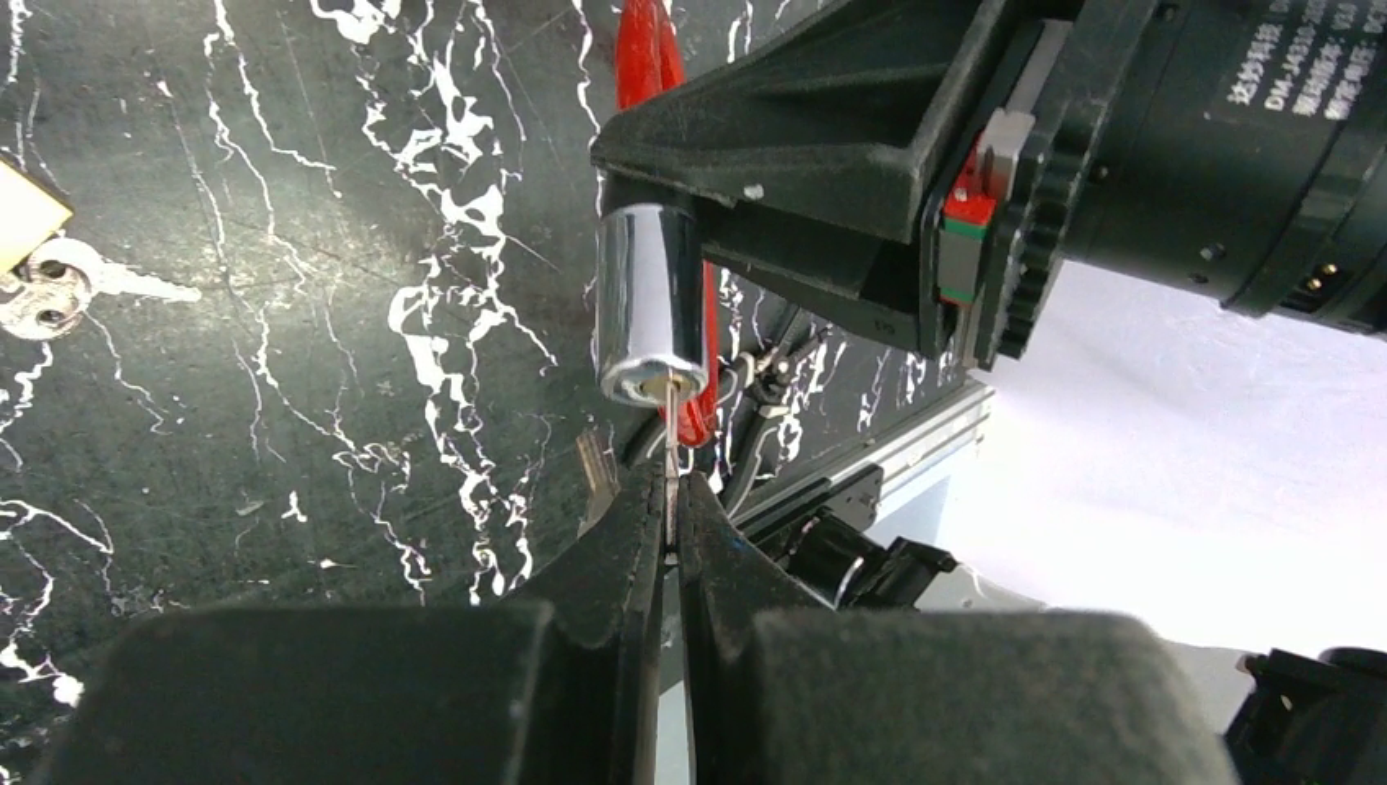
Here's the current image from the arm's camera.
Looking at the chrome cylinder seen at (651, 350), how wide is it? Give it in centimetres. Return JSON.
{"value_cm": 2}
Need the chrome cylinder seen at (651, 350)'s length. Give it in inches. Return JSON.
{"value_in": 2}
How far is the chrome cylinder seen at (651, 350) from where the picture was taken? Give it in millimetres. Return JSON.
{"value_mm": 147}
